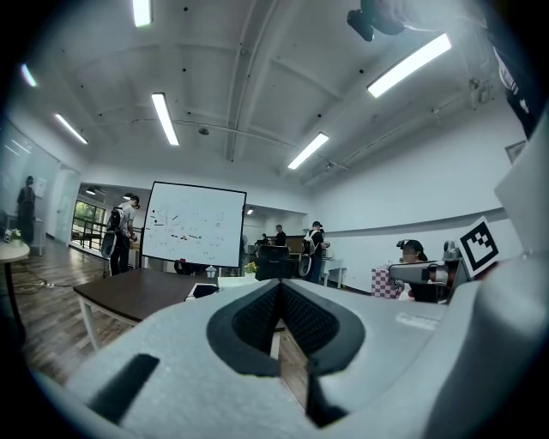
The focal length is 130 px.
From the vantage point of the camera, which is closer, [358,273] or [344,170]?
[358,273]

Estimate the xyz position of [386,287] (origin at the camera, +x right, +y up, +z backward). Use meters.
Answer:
(1.666, -1.074, -1.479)

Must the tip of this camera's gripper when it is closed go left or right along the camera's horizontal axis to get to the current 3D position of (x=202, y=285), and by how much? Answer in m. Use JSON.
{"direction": "left", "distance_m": 0.479}

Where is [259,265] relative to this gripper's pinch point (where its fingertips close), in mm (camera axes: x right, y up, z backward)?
(-196, -458, -1212)

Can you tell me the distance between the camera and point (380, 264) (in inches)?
83.19

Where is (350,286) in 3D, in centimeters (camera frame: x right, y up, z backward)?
(174.2, -165.6, -262.5)

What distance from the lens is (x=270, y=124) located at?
93.31 inches

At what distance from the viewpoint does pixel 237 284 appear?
2.818 ft

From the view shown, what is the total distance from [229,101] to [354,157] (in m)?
2.84

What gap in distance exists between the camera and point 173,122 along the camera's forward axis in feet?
5.21

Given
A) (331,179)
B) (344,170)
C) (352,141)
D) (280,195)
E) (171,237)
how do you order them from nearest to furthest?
1. (171,237)
2. (352,141)
3. (344,170)
4. (331,179)
5. (280,195)

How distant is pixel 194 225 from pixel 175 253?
37.5 cm

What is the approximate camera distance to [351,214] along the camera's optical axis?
112.60 inches

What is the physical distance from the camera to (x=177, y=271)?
2109mm

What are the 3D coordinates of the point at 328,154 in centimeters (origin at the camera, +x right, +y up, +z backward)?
(127.0, 157.0, -292.5)

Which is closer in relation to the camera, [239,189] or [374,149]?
[374,149]

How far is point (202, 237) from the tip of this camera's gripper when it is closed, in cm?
145.7

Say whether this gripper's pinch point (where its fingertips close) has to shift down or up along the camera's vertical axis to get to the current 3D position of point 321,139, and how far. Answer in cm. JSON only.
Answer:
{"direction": "up", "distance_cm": 134.8}

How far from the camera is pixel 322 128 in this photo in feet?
6.77

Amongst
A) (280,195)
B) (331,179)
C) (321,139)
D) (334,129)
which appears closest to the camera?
(321,139)

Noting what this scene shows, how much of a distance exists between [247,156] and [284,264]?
3.32 metres

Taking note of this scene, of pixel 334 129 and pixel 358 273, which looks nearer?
pixel 334 129

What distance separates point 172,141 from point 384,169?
13.925 ft

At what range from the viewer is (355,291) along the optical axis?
8.088 feet

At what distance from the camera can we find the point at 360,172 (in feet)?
8.75

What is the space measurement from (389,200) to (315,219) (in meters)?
2.27

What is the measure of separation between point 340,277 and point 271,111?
391.2 cm
